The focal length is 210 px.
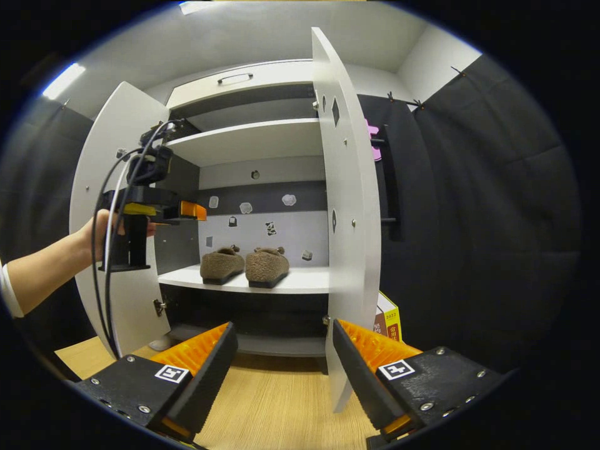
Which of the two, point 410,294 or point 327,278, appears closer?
point 327,278

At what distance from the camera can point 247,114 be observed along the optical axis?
60.2 cm

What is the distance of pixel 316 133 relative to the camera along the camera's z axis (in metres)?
0.527

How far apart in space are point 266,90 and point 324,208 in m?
0.503

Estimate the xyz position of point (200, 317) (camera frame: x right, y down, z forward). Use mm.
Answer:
(-327, 354, 545)

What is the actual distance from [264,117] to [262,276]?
634 millimetres

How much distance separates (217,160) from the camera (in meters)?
0.685

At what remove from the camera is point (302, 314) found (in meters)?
0.633

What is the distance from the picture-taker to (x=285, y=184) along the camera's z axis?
729mm

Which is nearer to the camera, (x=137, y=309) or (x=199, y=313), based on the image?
(x=137, y=309)

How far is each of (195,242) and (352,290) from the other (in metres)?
0.687

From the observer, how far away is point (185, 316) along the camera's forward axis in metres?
0.530

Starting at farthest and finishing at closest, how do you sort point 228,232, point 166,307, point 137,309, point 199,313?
point 228,232 > point 199,313 > point 166,307 > point 137,309

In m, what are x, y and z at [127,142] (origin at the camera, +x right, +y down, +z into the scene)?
(-0.406, -0.233, 0.303)

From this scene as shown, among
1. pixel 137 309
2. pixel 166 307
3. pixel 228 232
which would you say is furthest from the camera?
pixel 228 232

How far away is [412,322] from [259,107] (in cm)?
122.3

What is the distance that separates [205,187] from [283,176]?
32.2 centimetres

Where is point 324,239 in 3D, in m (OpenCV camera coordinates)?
(0.089, 0.058, 0.725)

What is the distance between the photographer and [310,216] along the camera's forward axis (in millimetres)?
726

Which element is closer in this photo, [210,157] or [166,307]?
[166,307]

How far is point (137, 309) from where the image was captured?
32.6 centimetres

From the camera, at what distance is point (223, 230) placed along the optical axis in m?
0.734

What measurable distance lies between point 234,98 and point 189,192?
422 mm
